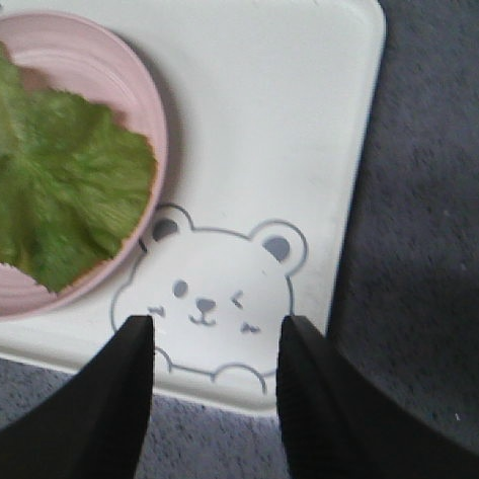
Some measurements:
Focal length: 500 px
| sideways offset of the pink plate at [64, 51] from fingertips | 10.2 cm to the left |
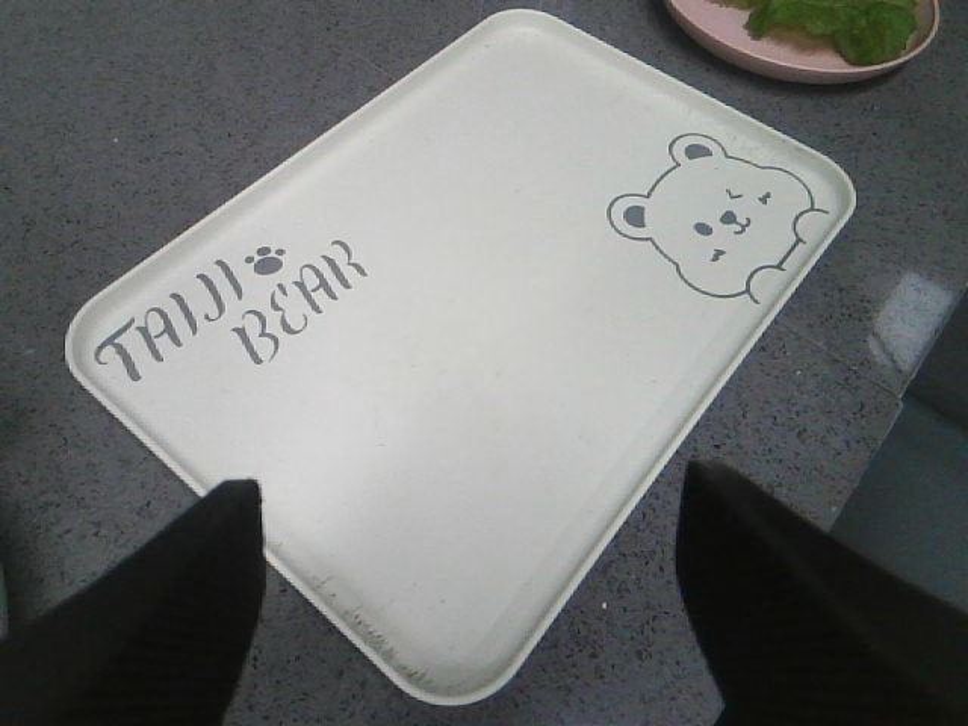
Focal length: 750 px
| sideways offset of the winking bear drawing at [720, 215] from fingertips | 15.2 cm to the right |
